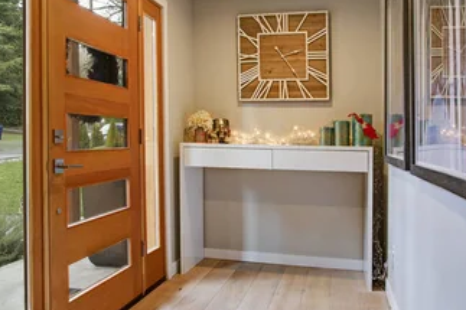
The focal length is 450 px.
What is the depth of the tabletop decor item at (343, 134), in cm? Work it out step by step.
Endpoints: (341, 120), (342, 146)
Actual span ≈ 20.5 cm
Span in pixels = √((342 − 341)² + (146 − 120)²) = 26 px
Depth = focal length × actual span ÷ span in pixels = 450 × 20.5 ÷ 26 = 354.8 cm
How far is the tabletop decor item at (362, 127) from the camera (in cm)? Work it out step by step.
Endpoints: (364, 114), (364, 146)
Actual span ≈ 24.7 cm
Span in pixels = 146 − 114 = 32 px
Depth = focal length × actual span ÷ span in pixels = 450 × 24.7 ÷ 32 = 347.3 cm
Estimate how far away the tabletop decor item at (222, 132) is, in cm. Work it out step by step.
Endpoints: (221, 117), (221, 144)
Actual span ≈ 22.7 cm
Span in pixels = 144 − 117 = 27 px
Depth = focal length × actual span ÷ span in pixels = 450 × 22.7 ÷ 27 = 378.3 cm
